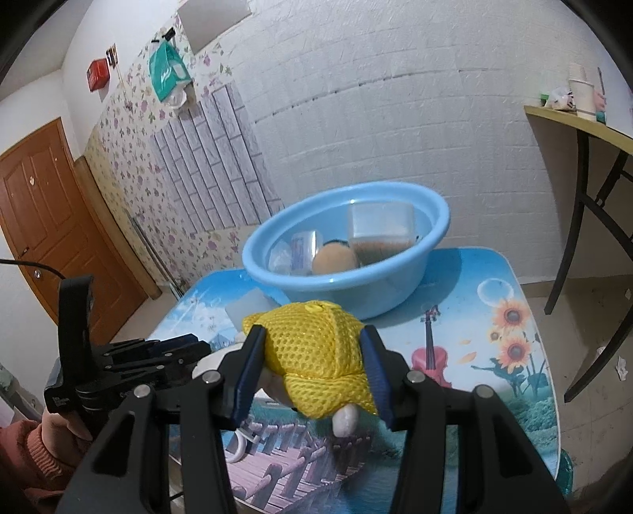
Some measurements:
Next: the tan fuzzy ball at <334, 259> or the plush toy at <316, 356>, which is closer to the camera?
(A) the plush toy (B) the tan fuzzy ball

A

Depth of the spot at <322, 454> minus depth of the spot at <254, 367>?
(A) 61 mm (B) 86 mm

A

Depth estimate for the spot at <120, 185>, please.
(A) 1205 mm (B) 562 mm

A

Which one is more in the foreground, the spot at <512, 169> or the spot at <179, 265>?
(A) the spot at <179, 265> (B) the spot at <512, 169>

B

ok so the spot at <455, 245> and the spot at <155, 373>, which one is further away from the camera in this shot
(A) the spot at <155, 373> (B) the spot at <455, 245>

B

